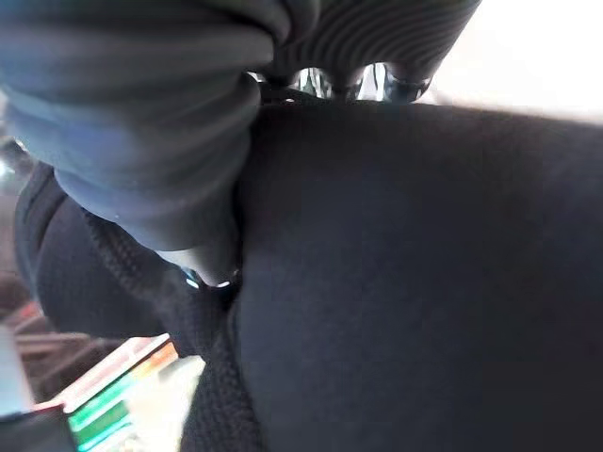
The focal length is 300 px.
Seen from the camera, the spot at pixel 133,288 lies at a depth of 0.09 m.
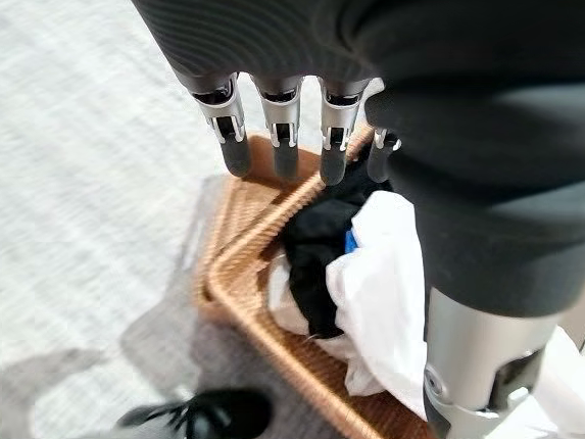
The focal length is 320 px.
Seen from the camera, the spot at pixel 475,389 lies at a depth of 0.07 m.
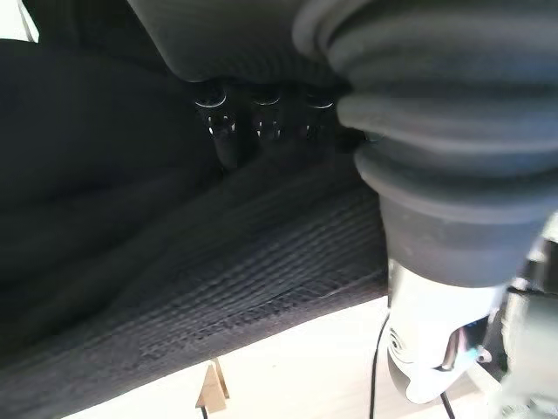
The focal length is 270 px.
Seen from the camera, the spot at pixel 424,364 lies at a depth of 0.07 m.
